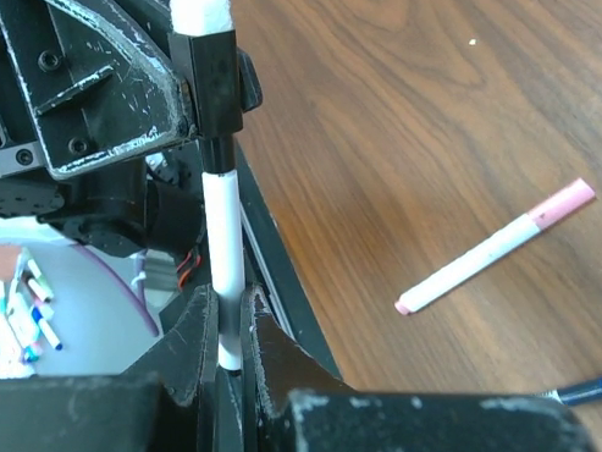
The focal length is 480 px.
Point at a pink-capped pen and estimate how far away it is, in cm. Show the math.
Position in the image: (574, 194)
Edges: (397, 309), (589, 186)
Size in pixels = sqrt((589 - 397)^2 + (309 - 186)^2) = 228 px
True size: about 12.3 cm
Distance = focal length * true size / size in pixels = 480 * 12.3 / 228 = 25.9 cm
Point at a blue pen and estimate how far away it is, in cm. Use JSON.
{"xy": [594, 390], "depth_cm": 22.5}
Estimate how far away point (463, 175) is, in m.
0.299
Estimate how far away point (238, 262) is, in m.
0.134
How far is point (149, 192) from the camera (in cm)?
41.9
